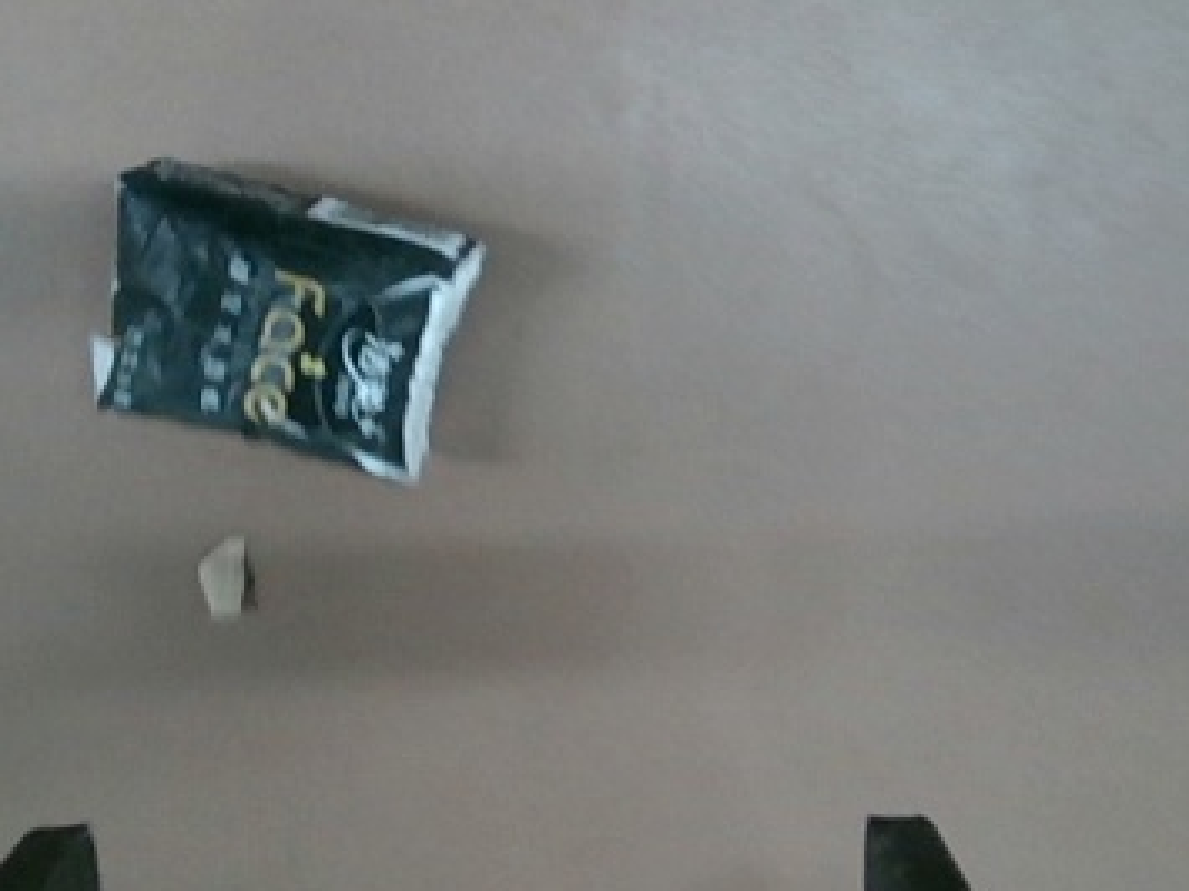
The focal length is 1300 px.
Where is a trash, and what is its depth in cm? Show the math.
Pixel: (276, 316)
Edges: (115, 276), (440, 358)
Apparent size = sqrt((440 - 115)^2 + (358 - 276)^2) = 335 px
Real size ≈ 7.1 cm
Depth = focal length * real size / apparent size = 1300 * 7.1 / 335 = 27.6 cm
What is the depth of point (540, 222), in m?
0.300
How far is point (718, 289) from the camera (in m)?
0.302
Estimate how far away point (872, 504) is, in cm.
30.9
